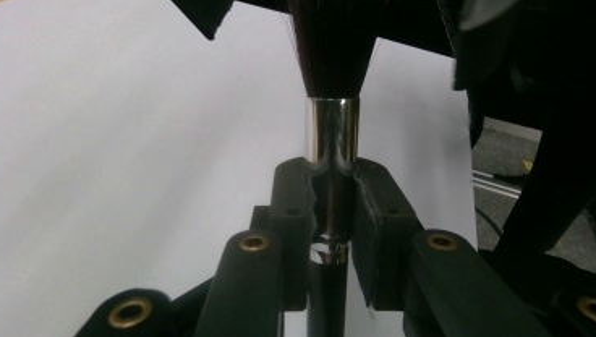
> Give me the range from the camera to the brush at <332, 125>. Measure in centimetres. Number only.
8.7
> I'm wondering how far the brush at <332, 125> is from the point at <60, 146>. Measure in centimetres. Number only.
23.5
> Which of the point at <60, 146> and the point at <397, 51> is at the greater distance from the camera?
point at <397, 51>
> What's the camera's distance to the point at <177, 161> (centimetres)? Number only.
25.1
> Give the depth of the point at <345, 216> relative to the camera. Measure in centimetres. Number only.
9.3
